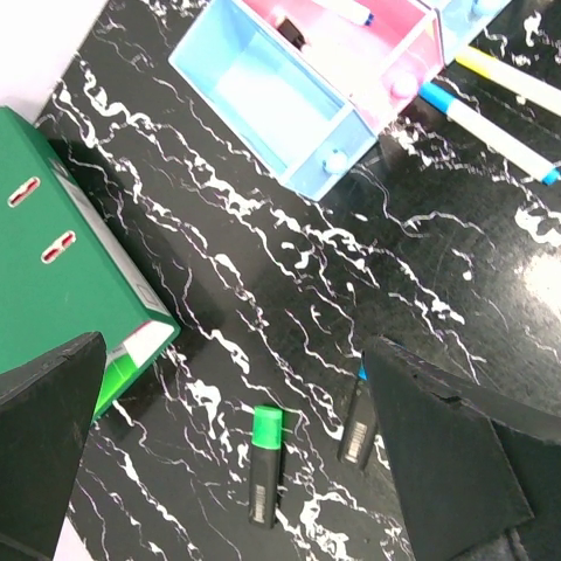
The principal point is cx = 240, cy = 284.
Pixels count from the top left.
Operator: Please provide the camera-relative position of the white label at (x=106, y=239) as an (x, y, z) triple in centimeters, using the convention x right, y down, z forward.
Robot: [-13.3, -4.6, 45.4]
